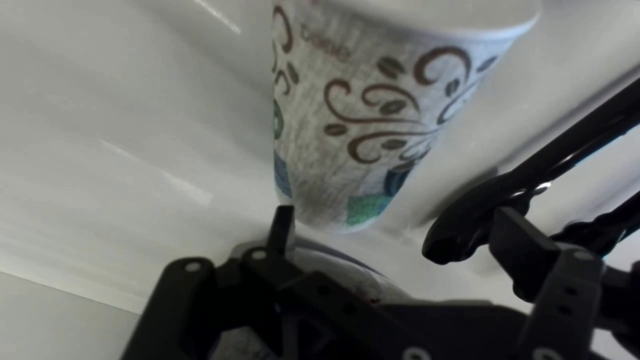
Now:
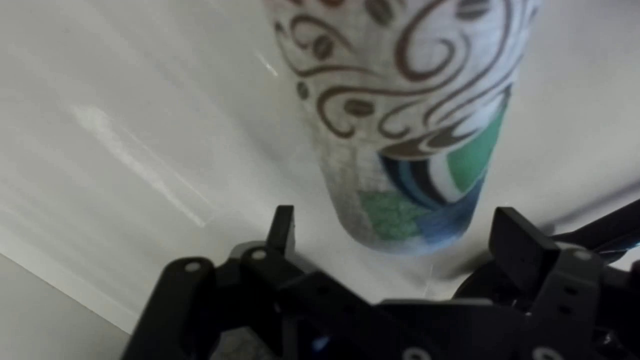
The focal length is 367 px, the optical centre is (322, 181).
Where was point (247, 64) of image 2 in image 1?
[199, 92]
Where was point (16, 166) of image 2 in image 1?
[24, 211]
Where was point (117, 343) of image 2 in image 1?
hidden
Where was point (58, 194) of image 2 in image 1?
[67, 226]
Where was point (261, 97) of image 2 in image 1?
[219, 115]
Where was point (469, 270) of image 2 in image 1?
[435, 215]
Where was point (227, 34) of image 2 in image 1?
[175, 71]
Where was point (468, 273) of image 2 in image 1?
[434, 218]
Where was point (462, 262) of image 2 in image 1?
[426, 211]
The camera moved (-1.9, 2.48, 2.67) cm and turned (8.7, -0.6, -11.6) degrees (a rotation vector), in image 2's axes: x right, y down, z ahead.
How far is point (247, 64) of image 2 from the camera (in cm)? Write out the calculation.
Match in image 1: (199, 92)
Lens distortion: small
With the camera's turn undone = (199, 92) rotated by (-8.7, 0.6, 11.6) degrees = (221, 128)
Shift in y = 128 − 64 = 64 px
Pixels from centre = 128 − 181 = -53 px
Depth = (focal length × move down − pixels from centre × move ahead) / shift = (367 × 2.48 − (-53) × 2.67) / 64 = (910.16 − (-141.51)) / 64 = 1051.67 / 64 = 16.4 cm
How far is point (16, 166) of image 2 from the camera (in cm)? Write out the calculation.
Match in image 1: (24, 211)
Lens distortion: small
With the camera's turn undone = (24, 211) rotated by (-8.7, 0.6, 11.6) degrees = (21, 206)
Shift in y = 206 − 166 = 40 px
Pixels from centre = 206 − 181 = 25 px
Depth = (focal length × move down − pixels from centre × move ahead) / shift = (367 × 2.48 − 25 × 2.67) / 40 = (910.16 − 66.75) / 40 = 843.41 / 40 = 21.1 cm
